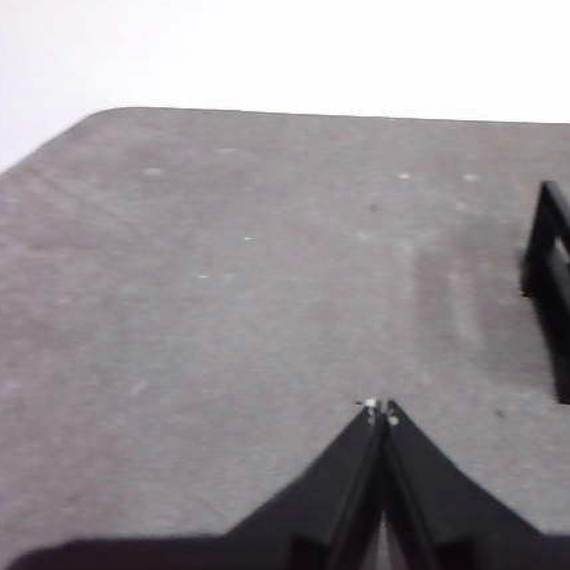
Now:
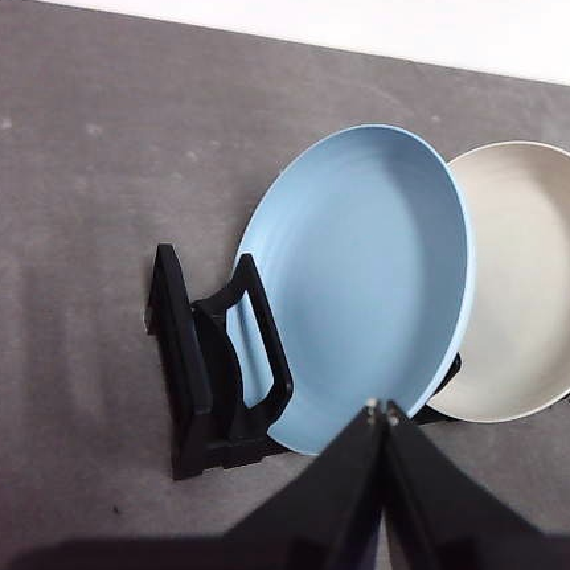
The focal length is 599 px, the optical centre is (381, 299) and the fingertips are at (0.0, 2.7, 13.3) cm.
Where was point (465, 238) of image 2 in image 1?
out of view
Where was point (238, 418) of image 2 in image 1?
out of view
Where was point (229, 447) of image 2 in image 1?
out of view
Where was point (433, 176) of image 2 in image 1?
out of view
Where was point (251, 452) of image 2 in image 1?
out of view
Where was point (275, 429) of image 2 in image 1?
out of view
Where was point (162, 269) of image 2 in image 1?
[549, 199]
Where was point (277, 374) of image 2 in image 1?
out of view
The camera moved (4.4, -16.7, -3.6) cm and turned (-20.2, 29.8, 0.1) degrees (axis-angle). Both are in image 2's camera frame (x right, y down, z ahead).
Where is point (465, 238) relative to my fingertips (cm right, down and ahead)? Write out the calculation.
In image 1: out of view, so can't triangulate
Estimated depth: about 32.0 cm
Right of the camera = (x - centre x) * depth / focal length = (465 - 381) * 32.0 / 599 = 4.5 cm
Down from the camera = (y - centre y) * depth / focal length = (238 - 299) * 32.0 / 599 = -3.3 cm
From the fingertips = (right, down, depth) - fingertips = (4.5, -3.3, 32.0) - (0.0, 2.7, 13.3) = (4.5, -6.0, 18.7) cm
Would closing now pinch that exact spot? no
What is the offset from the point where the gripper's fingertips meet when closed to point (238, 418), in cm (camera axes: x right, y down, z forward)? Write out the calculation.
In image 1: out of view, so can't triangulate
Estimated depth: about 36.3 cm
Right of the camera = (x - centre x) * depth / focal length = (238 - 381) * 36.3 / 599 = -8.7 cm
Down from the camera = (y - centre y) * depth / focal length = (418 - 299) * 36.3 / 599 = 7.2 cm
From the fingertips = (right, down, depth) - fingertips = (-8.7, 7.2, 36.3) - (0.0, 2.7, 13.3) = (-8.7, 4.5, 23.0) cm
Would closing now pinch that exact spot? no
